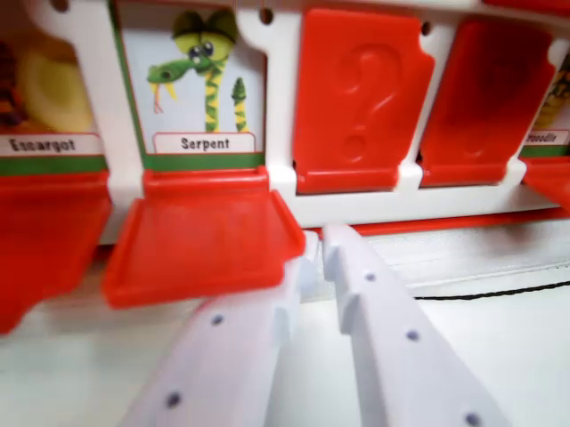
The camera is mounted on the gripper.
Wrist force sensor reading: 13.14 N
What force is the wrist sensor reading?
The wrist force sensor reads 13.14 N.
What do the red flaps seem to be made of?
Shiny red plastic
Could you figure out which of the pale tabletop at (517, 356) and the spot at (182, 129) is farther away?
the pale tabletop at (517, 356)
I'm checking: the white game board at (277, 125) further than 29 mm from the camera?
yes
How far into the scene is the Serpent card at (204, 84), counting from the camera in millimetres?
61 mm
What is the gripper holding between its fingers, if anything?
Nothing visible
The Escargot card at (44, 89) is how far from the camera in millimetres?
57 mm
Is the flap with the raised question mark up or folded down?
The flap with the question mark is up, covering its slot.
